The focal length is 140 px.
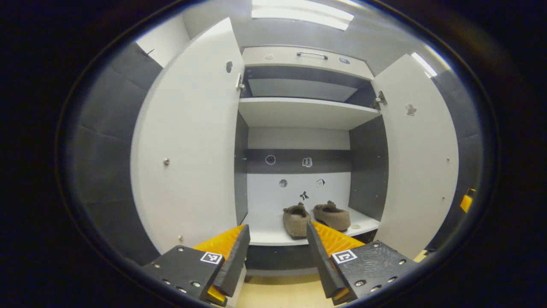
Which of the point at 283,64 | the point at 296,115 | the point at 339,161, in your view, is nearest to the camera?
the point at 283,64

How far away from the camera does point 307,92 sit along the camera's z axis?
0.528 m

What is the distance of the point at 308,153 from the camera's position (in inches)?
22.91

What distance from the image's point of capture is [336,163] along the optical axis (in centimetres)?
57.7

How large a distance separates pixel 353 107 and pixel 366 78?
193 millimetres

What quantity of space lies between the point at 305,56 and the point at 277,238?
0.653 metres

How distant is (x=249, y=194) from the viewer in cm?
56.2

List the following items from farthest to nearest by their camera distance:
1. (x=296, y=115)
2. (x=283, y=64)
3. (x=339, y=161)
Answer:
(x=339, y=161)
(x=296, y=115)
(x=283, y=64)

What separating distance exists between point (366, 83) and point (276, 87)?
376 millimetres

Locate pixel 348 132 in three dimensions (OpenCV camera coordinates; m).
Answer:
(0.362, -0.127, 0.588)

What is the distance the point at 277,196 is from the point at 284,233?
20.3cm

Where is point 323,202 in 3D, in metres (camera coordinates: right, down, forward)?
(0.225, 0.242, 0.559)

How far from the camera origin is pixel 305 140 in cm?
58.7

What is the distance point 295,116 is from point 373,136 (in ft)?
1.072

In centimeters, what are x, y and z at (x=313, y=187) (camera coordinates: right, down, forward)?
(17.6, 15.5, 56.8)

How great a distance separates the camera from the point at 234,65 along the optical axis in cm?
26.6

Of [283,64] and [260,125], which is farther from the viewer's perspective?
[260,125]

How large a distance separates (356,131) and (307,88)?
0.313 meters

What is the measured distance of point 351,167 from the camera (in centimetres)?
57.6

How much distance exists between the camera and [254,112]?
16.92 inches

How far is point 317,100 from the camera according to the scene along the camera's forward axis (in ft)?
1.138

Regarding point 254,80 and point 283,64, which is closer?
point 283,64
